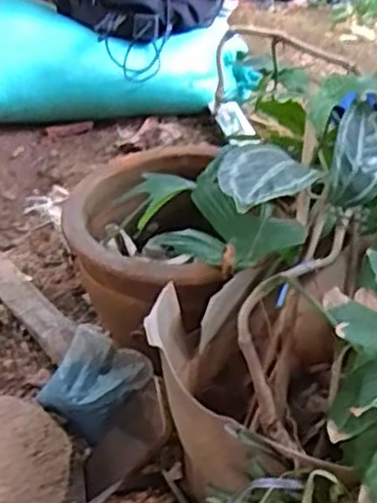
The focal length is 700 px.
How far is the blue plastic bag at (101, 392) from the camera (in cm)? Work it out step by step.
Edges: (135, 350), (71, 430)
True size ~ 13.2 cm
Size in pixels = sqrt((135 - 71)**2 + (430 - 350)**2) = 102 px
Distance from the camera = focal length * true size / size in pixels = 700 * 13.2 / 102 = 90.6 cm
